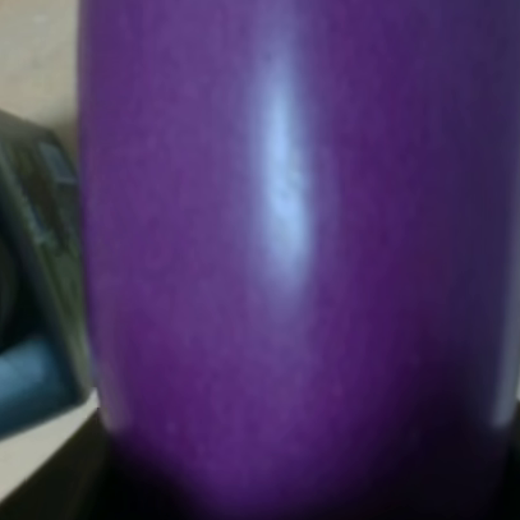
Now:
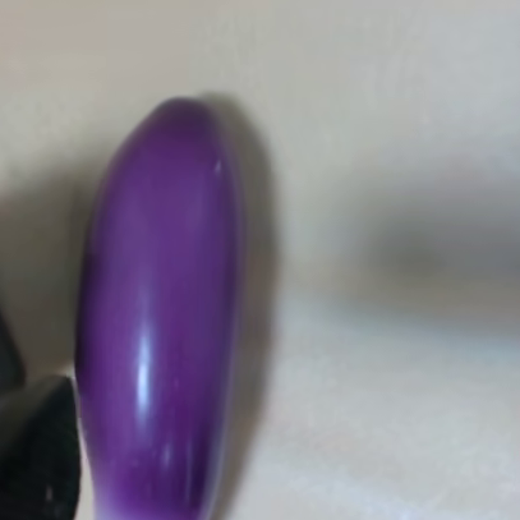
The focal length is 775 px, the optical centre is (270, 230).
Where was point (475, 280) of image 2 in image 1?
out of view
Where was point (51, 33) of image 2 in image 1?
out of view
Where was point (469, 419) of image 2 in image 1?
out of view
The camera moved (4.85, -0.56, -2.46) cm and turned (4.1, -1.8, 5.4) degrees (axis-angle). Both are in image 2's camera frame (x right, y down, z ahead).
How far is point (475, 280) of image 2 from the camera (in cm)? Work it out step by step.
Match in image 1: out of view, so can't triangulate
Depth ~ 28.4 cm
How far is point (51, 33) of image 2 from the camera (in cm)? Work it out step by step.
Match in image 1: out of view, so can't triangulate
Depth ~ 26.9 cm
